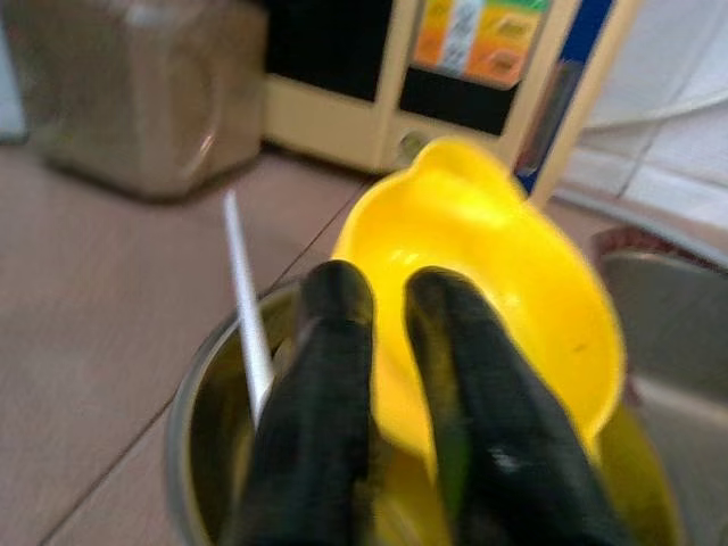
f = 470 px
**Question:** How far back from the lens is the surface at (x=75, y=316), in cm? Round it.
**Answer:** 19 centimetres from the camera.

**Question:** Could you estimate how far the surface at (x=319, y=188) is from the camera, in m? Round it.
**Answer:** About 0.32 metres.

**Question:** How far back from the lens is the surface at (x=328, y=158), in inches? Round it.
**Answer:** About 13 inches.

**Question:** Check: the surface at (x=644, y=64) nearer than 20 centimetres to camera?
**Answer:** no

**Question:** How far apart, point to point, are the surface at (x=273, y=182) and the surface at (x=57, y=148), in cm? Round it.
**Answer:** About 13 centimetres, straight-line.

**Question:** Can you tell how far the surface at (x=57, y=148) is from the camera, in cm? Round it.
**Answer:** Maybe 25 centimetres.

